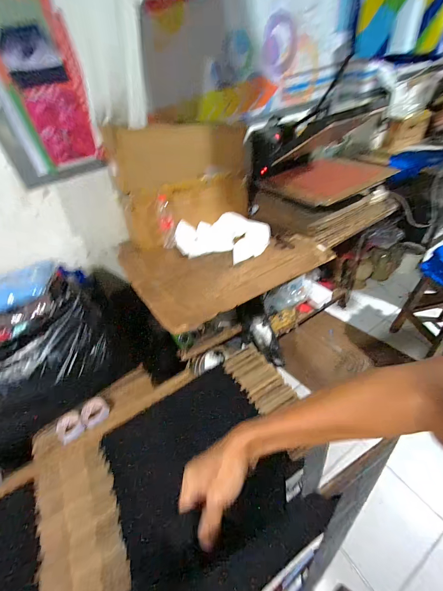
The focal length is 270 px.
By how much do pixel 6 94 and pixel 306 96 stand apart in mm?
1444

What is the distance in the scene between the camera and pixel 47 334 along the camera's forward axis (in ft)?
2.954

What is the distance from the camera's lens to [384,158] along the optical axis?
1944 mm

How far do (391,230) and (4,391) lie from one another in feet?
7.501

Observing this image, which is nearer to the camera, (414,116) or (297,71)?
(297,71)

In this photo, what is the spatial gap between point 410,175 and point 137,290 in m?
1.647

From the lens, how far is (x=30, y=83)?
3.081 feet

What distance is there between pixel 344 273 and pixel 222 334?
1.099m

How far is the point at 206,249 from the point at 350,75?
1532 millimetres

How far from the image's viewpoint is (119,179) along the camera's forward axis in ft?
3.660

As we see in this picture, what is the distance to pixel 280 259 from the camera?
3.848 feet

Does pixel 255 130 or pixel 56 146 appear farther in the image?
pixel 255 130

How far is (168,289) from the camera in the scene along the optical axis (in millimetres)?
1071

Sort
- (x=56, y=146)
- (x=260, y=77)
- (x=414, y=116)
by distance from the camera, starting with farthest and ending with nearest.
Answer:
(x=414, y=116) → (x=260, y=77) → (x=56, y=146)

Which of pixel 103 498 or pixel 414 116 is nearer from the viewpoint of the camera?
pixel 103 498

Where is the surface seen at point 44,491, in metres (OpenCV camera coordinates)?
(-0.546, 0.604, 0.836)

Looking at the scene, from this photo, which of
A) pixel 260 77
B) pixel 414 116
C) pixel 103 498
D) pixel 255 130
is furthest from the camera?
pixel 414 116

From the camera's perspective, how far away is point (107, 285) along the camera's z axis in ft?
4.880

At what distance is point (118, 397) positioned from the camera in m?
1.061

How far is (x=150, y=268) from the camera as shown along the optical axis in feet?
3.932

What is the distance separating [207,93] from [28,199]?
96.4 cm

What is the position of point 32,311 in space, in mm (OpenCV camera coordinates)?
(-598, 50, 854)

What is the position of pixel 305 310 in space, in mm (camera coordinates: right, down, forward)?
(581, 104, 1877)
